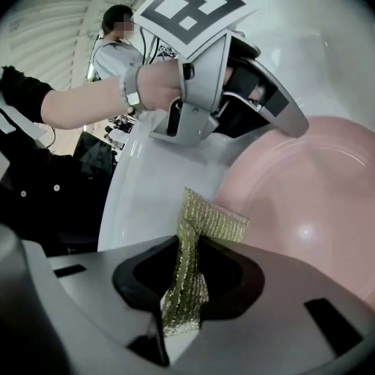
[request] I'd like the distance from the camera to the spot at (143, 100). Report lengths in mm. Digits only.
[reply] 102
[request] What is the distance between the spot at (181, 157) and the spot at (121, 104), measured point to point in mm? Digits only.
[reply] 107
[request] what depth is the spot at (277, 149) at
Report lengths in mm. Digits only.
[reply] 110
